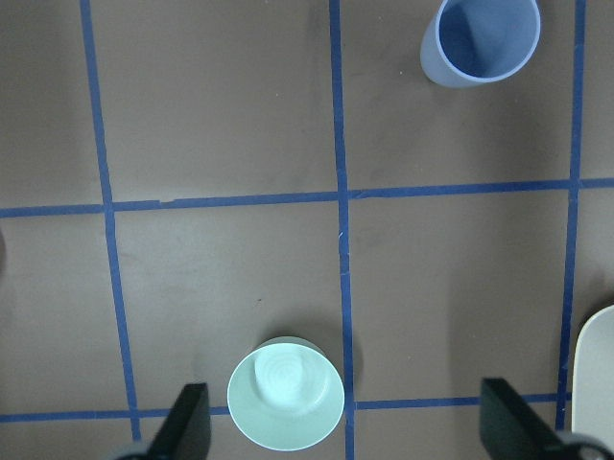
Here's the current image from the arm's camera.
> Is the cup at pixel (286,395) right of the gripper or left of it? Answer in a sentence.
In this image, the cup at pixel (286,395) sits on the gripper's left.
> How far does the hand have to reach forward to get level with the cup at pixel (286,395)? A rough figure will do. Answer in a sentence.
Counting only the direction the gripper points, the cup at pixel (286,395) is ahead of the jaw tips by 32 cm.
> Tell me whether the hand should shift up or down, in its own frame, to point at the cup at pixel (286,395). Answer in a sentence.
To aim directly at the cup at pixel (286,395), the end effector must shift, in its own frame, down.
